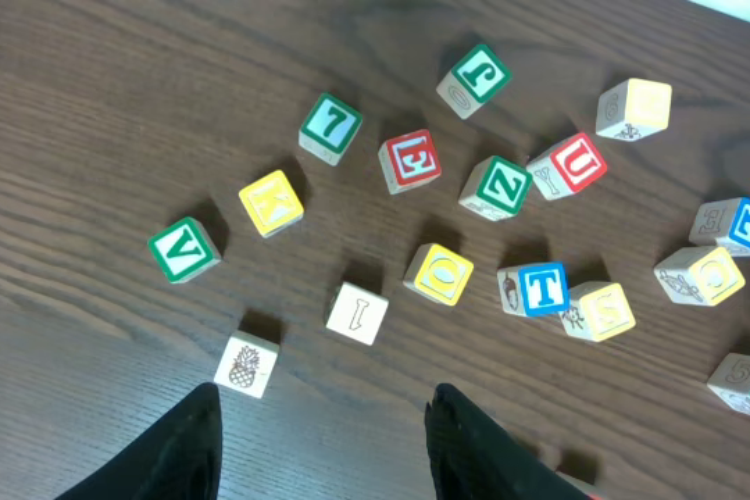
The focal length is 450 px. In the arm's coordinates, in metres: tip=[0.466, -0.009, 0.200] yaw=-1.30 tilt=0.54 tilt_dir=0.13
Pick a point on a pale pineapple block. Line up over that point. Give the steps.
Pale pineapple block: pixel (249, 360)
Where the gripper would land: (291, 325)
Error right in the image ≈ -0.026 m
Error up in the image ≈ -0.019 m
Image right, in the arm's axes = (cos(yaw), sin(yaw)) = (cos(-1.30), sin(-1.30)) = (0.267, -0.964)
Image up, in the arm's axes = (-sin(yaw), cos(yaw)) = (0.964, 0.267)
Move = error right × image right + error up × image up = -0.026 × (0.267, -0.964) + (-0.019) × (0.964, 0.267) = (-0.025, 0.020) m
Goal = tip + move = (0.466, -0.009) + (-0.025, 0.020) = (0.441, 0.011) m
Length of the move = √((-0.025)² + 0.020²) = 0.032 m
Lined up to begin with (within 0.02 m)? 0.032 ≥ 0.02, so no
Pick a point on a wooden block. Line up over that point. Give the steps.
Wooden block: pixel (332, 124)
Where the gripper would land: (291, 325)
Error right in the image ≈ 0.021 m
Error up in the image ≈ 0.125 m
Image right, in the arm's axes = (cos(yaw), sin(yaw)) = (cos(-1.30), sin(-1.30)) = (0.267, -0.964)
Image up, in the arm's axes = (-sin(yaw), cos(yaw)) = (0.964, 0.267)
Move = error right × image right + error up × image up = 0.021 × (0.267, -0.964) + 0.125 × (0.964, 0.267) = (0.126, 0.013) m
Goal = tip + move = (0.466, -0.009) + (0.126, 0.013) = (0.592, 0.004) m
Length of the move = √(0.126² + 0.013²) = 0.127 m
Lined up to begin with (within 0.02 m)? 0.127 ≥ 0.02, so no
